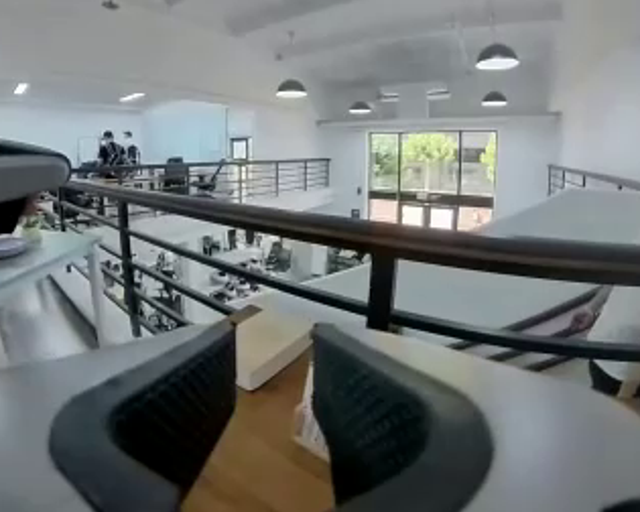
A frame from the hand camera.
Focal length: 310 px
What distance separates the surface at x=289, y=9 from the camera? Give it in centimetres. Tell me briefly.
The surface at x=289, y=9 is at a depth of 367.5 centimetres.
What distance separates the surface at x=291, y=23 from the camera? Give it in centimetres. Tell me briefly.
The surface at x=291, y=23 is at a depth of 415.2 centimetres.
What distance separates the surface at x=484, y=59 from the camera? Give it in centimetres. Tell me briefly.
The surface at x=484, y=59 is at a depth of 282.0 centimetres.
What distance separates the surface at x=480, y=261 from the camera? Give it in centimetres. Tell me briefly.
The surface at x=480, y=261 is at a depth of 62.9 centimetres.
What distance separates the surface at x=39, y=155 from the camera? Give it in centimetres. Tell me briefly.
The surface at x=39, y=155 is at a depth of 17.9 centimetres.
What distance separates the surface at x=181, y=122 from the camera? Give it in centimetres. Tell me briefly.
The surface at x=181, y=122 is at a depth of 474.7 centimetres.
